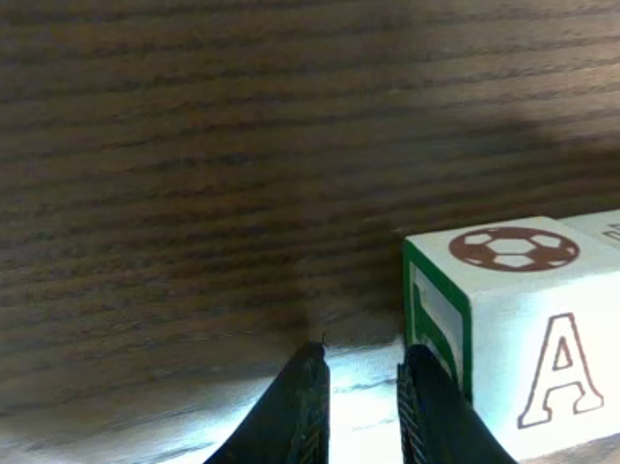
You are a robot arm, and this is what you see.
> How far is the block at x=525, y=295 from my fingertips (centimetres)? Roughly is fine. Answer in a sentence.
I'd put it at 4 centimetres.
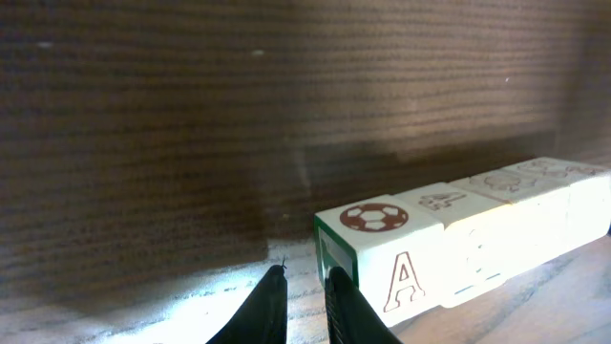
> How far is the block at x=378, y=235 from my fingertips (centimetres)? Roughly is fine. Answer in a sentence.
I'd put it at 3 centimetres.
